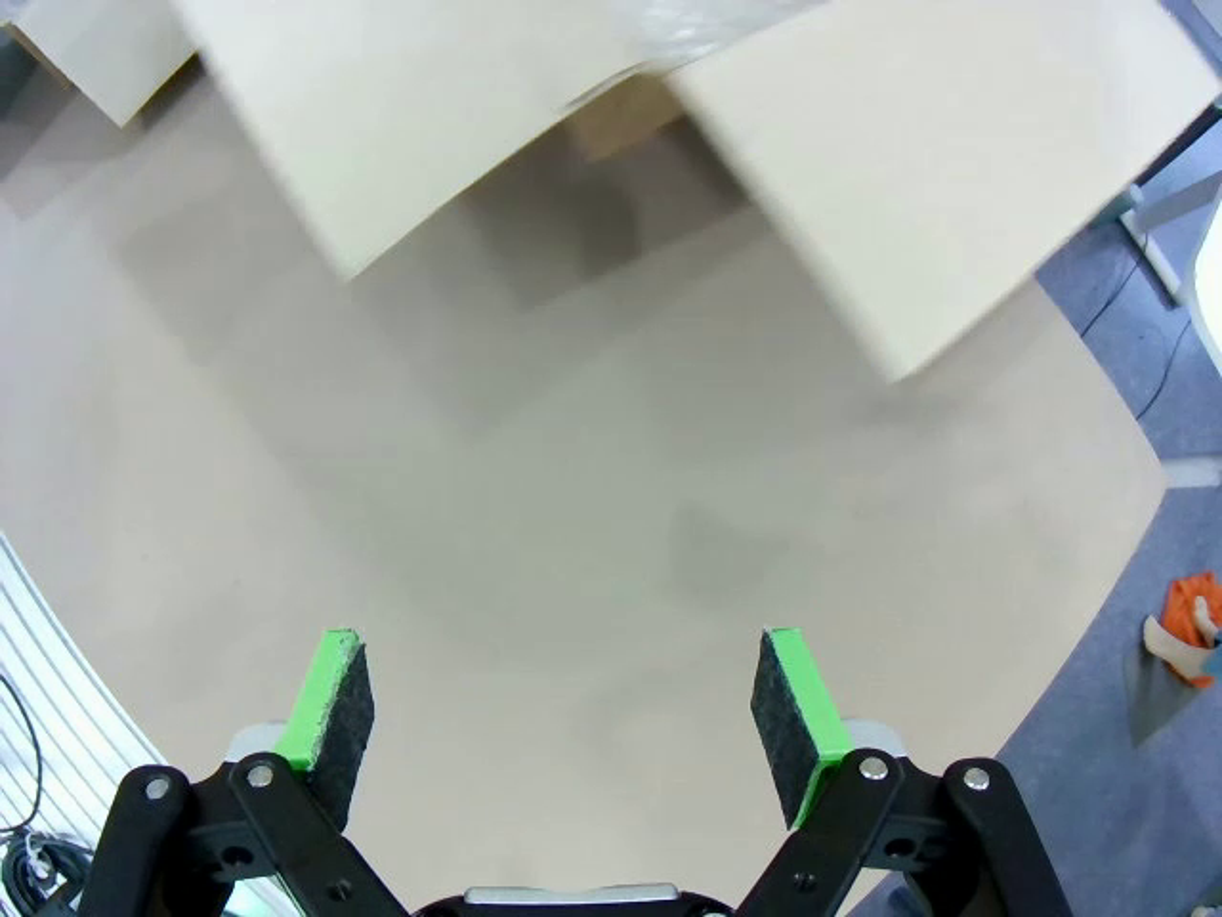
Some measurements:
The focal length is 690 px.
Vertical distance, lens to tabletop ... 357 millimetres
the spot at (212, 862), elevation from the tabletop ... 267 millimetres
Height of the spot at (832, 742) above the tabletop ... 256 millimetres
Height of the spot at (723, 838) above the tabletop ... 0 millimetres
